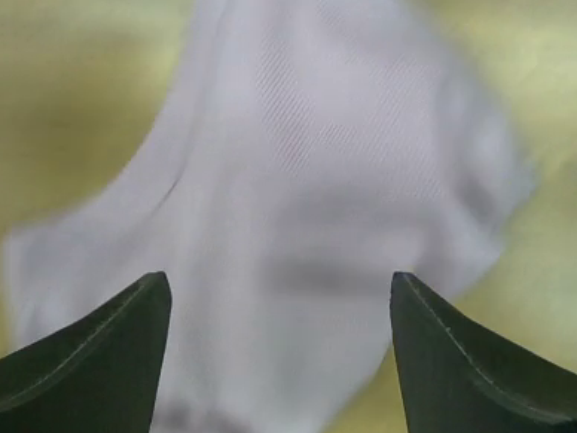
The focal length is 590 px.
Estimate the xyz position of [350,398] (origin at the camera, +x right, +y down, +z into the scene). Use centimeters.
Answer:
(2.7, 7.9, 25.5)

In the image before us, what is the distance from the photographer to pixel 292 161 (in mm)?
243

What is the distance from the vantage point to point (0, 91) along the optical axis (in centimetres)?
26.4

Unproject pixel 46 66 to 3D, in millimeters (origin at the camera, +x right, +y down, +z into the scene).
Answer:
(-106, -66, 257)

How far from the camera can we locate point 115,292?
0.882ft

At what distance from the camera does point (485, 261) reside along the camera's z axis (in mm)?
233

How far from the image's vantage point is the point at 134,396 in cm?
11.7

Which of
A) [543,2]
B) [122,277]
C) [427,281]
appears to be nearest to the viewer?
[543,2]

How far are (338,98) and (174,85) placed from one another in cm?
7.0

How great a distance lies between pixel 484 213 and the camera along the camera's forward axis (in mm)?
230

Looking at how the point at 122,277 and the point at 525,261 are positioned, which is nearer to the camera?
the point at 525,261

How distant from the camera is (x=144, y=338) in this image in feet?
0.409

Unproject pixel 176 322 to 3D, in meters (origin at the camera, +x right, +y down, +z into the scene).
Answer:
(-0.051, 0.048, 0.265)

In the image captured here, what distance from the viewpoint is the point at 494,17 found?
0.715 feet

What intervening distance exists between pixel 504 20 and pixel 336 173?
3.42 inches

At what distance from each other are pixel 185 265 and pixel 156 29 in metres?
0.102

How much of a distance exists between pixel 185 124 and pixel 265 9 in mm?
58

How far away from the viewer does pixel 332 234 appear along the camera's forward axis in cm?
24.4

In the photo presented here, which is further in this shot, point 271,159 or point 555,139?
point 271,159

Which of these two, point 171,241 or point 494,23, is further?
point 171,241

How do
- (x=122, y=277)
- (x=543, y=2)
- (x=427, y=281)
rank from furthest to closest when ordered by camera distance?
(x=122, y=277) → (x=427, y=281) → (x=543, y=2)

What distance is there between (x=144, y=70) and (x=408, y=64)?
0.110 meters

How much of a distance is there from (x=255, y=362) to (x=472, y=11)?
171 millimetres
